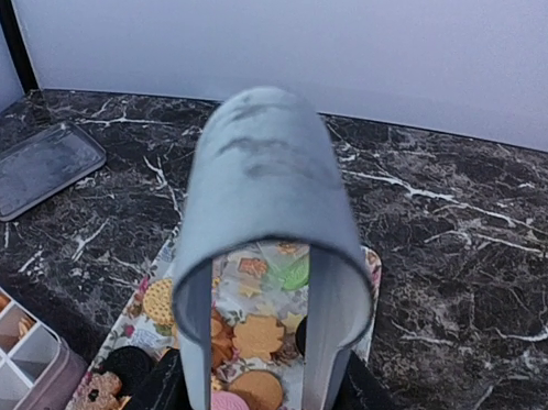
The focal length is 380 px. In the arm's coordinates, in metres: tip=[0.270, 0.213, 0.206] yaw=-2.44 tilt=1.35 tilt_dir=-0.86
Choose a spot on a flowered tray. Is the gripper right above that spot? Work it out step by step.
Flowered tray: at (262, 267)
Spot straight below the gripper: (259, 365)
Error right in the image ≈ -0.007 m
Error up in the image ≈ 0.173 m
Image right, in the arm's axes = (cos(yaw), sin(yaw)) = (cos(-2.44), sin(-2.44)) = (-0.764, -0.645)
Image up, in the arm's axes = (-sin(yaw), cos(yaw)) = (0.645, -0.764)
Move = error right × image right + error up × image up = -0.007 × (-0.764, -0.645) + 0.173 × (0.645, -0.764) = (0.117, -0.128) m
New position = tip + move = (0.270, 0.213) + (0.117, -0.128) = (0.387, 0.085) m
Distance to move = √(0.117² + (-0.128)²) = 0.173 m
Lined up (within 0.02 m)? 0.173 ≥ 0.02, so no
